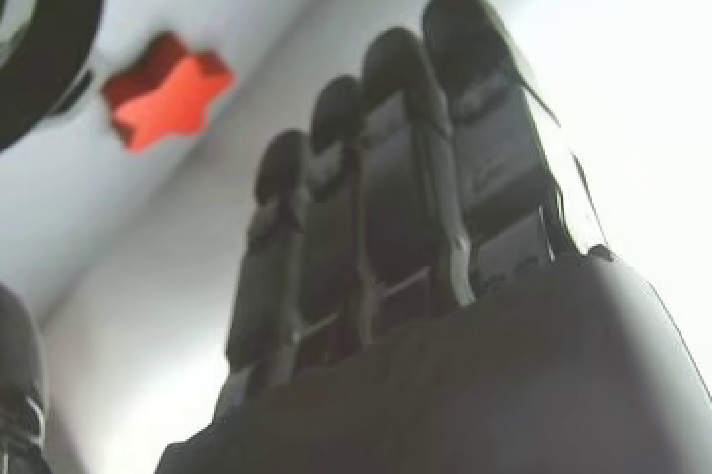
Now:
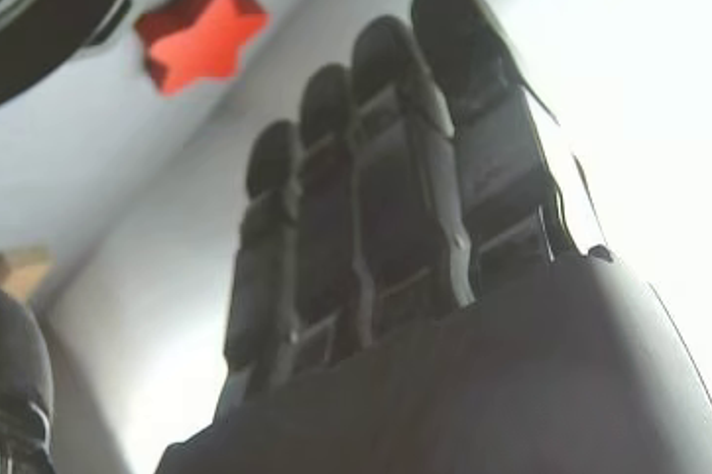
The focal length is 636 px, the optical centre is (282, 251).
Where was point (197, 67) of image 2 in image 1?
[164, 125]
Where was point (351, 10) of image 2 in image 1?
[317, 66]
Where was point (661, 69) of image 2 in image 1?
[620, 128]
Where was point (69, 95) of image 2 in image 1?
[36, 155]
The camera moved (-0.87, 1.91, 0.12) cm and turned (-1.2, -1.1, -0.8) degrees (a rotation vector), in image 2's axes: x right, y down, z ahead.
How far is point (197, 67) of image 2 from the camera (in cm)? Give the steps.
Match in image 1: (164, 125)
Lens distortion: small
Without the rotation = (164, 125) rotated by (1.2, 1.1, 0.8) degrees = (178, 110)
Disparity in y = 110 - 67 = 43 px
Pixels from centre = 110 - 251 = -141 px
Depth = (focal length × move down - pixels from centre × move ahead) / disparity = (636 × 1.91 - (-141) × 0.12) / 43 = (1214.76 - (-16.92)) / 43 = 1231.68 / 43 = 28.6 cm
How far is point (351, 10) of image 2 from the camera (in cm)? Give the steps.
Match in image 1: (317, 66)
Lens distortion: small
Without the rotation = (317, 66) rotated by (1.2, 1.1, 0.8) degrees = (332, 52)
Disparity in y = 52 - 10 = 42 px
Pixels from centre = 52 - 251 = -199 px
Depth = (focal length × move down - pixels from centre × move ahead) / disparity = (636 × 1.91 - (-199) × 0.12) / 42 = (1214.76 - (-23.88)) / 42 = 1238.64 / 42 = 29.5 cm
